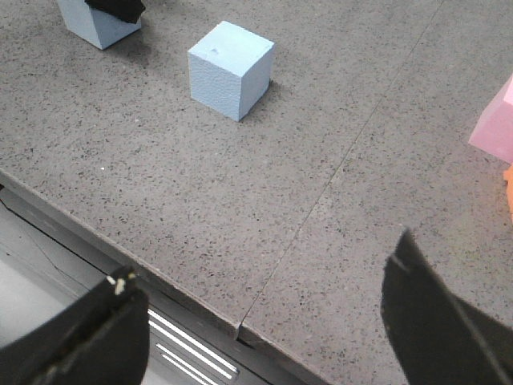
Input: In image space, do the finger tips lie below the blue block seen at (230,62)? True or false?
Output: True.
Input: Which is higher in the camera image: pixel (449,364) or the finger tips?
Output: In the camera image, the finger tips appear higher than pixel (449,364).
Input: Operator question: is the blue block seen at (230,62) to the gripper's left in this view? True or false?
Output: true
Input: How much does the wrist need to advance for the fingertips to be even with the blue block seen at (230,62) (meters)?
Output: Looking down the gripper's axis, the fingertips are behind the blue block seen at (230,62) by 0.280 meters.
